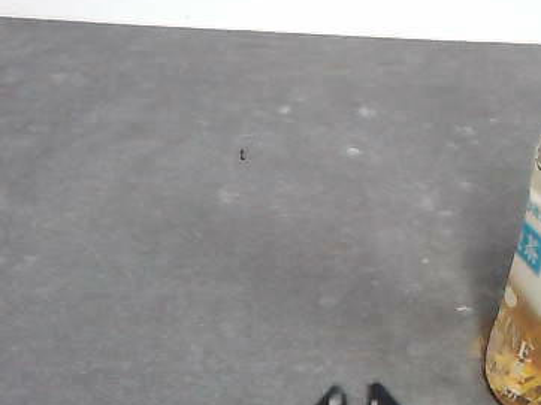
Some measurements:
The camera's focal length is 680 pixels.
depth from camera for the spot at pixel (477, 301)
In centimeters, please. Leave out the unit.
33.1

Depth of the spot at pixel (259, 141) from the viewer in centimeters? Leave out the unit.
48.6

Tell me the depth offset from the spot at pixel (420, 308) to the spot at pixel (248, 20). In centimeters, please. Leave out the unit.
38.1

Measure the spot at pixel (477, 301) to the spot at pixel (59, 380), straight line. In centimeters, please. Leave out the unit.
19.6

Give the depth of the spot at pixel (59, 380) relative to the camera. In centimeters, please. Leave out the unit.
28.8

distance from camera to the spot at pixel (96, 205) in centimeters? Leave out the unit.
40.8

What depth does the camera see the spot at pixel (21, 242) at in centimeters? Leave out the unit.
37.5

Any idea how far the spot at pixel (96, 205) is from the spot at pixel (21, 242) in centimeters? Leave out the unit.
4.8

